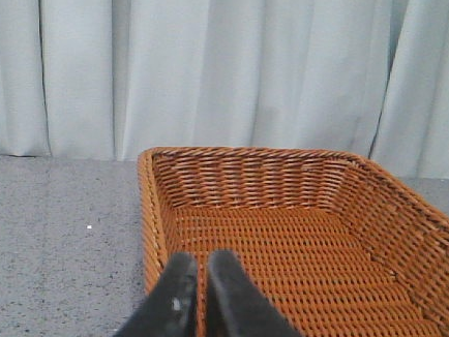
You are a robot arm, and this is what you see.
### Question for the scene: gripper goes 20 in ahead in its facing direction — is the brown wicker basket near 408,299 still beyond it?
no

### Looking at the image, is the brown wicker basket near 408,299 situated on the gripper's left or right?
right

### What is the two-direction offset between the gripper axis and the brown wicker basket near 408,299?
right 6.3 in; down 6.2 in

